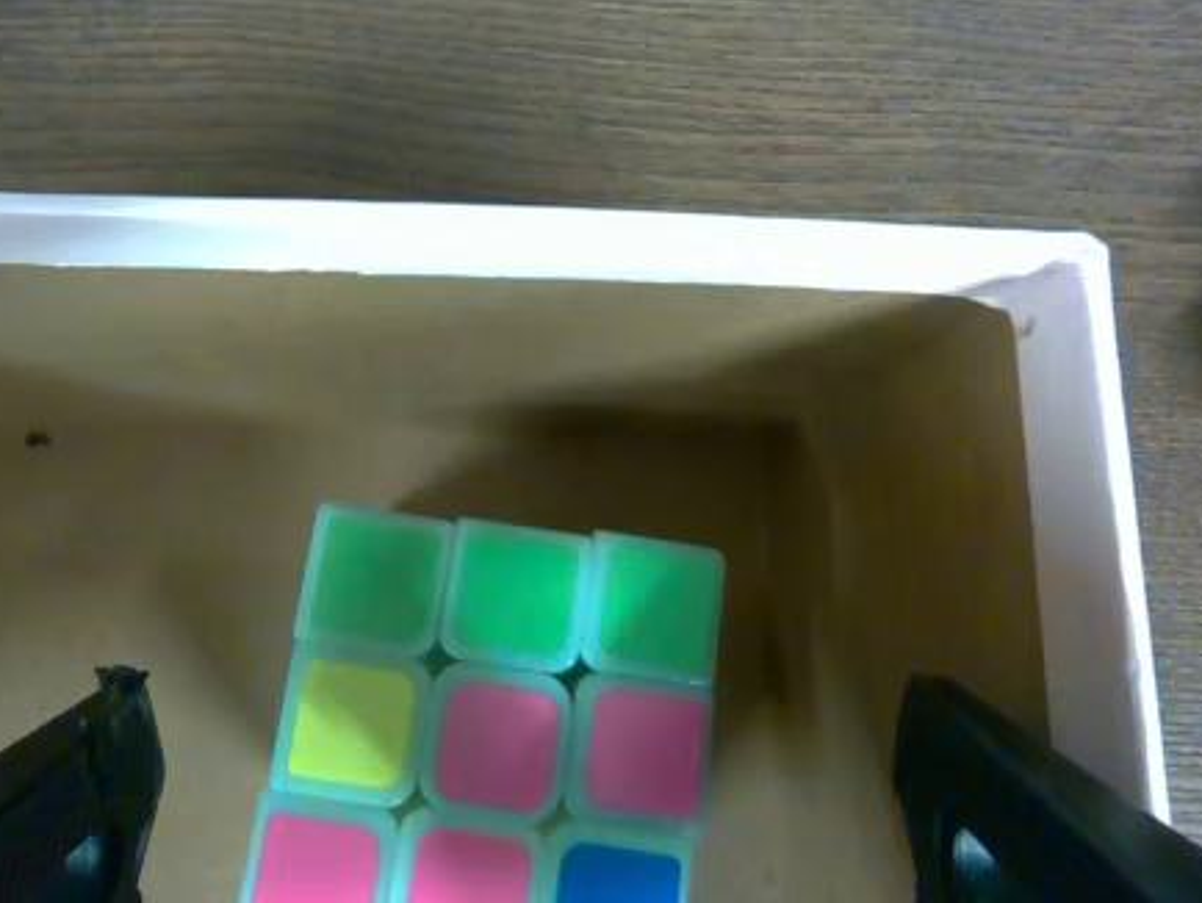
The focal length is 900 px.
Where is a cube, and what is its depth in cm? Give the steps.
Position in the image: (516, 599)
Opposite edges: (450, 586), (584, 607)
Apparent size = √((584 - 450)² + (607 - 586)²) = 136 px
Actual size ≈ 1.8 cm
Depth = focal length · actual size / apparent size = 900 · 1.8 / 136 = 11.9 cm
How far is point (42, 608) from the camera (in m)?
0.175
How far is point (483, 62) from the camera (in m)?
0.205
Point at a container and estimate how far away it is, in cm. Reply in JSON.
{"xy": [823, 358], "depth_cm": 12.2}
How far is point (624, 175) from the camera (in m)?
0.199
